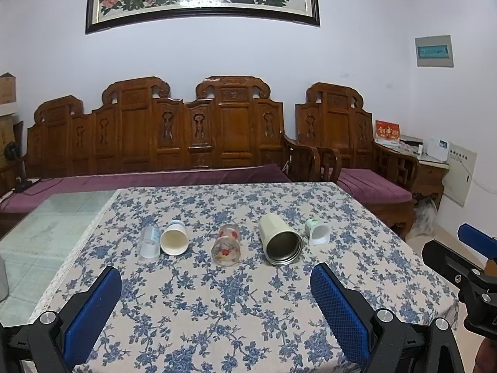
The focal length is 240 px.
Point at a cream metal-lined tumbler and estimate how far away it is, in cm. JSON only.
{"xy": [280, 241], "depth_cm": 54.6}
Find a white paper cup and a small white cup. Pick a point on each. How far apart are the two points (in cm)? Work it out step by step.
White paper cup: pixel (175, 238), depth ≈ 56.2 cm
Small white cup: pixel (317, 232), depth ≈ 58.2 cm
Difference in the image plane ≈ 36.7 cm
Depth difference = 58.2 − 56.2 = 2.0 cm
Total distance = √(difference in the image plane² + depth difference²) = √(36.7² + 2.0²) = 36.8 cm
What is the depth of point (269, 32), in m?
1.378
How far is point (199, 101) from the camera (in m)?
1.543
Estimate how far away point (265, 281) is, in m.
0.478
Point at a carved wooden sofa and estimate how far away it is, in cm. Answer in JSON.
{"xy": [156, 143], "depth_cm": 158.7}
